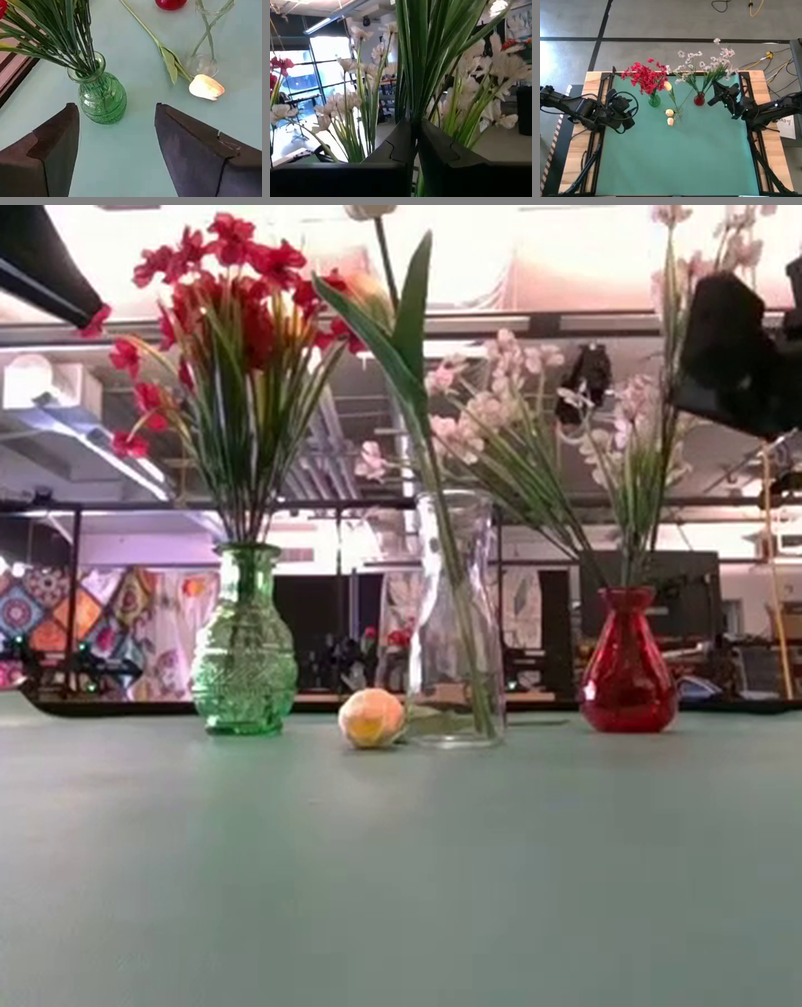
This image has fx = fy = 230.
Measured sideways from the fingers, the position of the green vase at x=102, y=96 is 0.5 cm to the left.
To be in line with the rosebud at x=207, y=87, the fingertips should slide 15.4 cm to the right.
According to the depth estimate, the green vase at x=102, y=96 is 31.4 cm from the camera.
